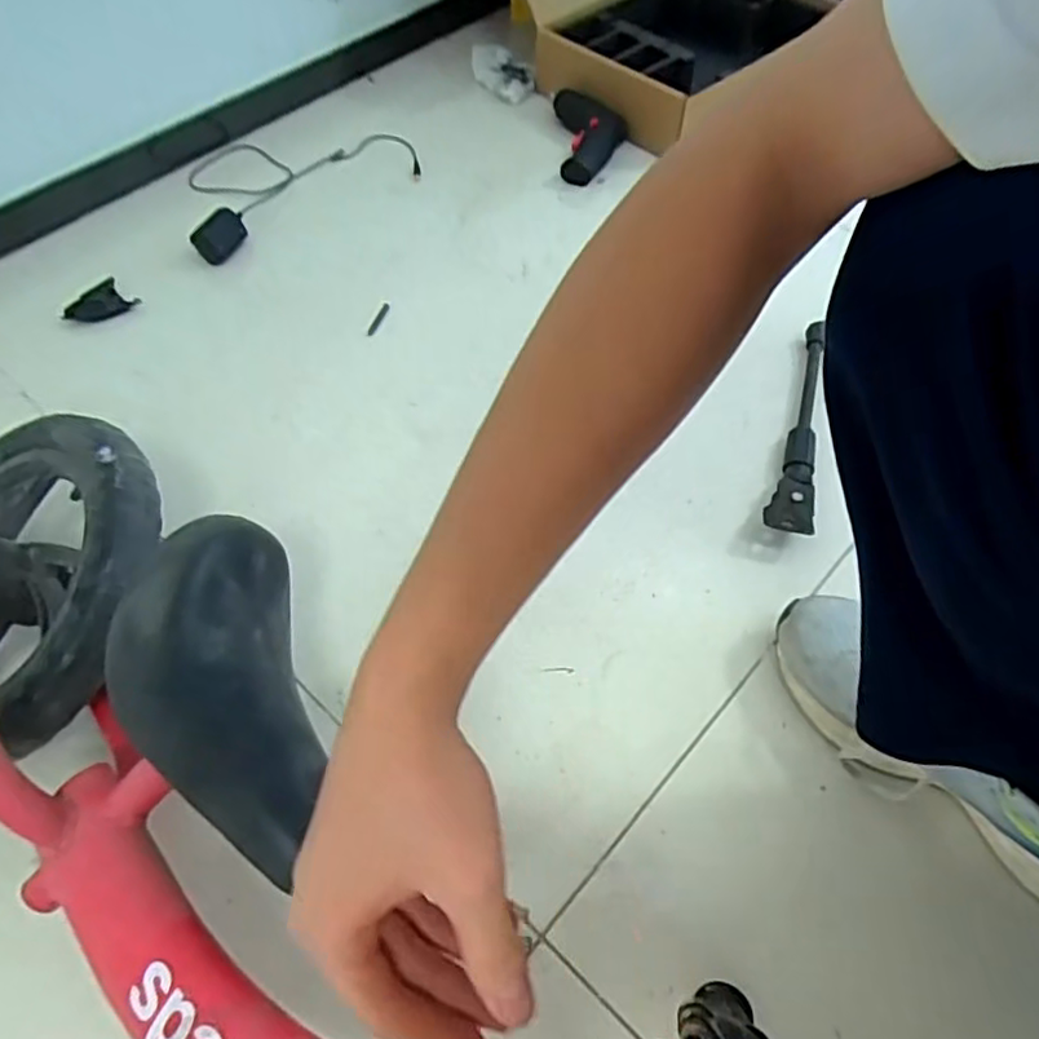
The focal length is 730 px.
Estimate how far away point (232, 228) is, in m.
0.882
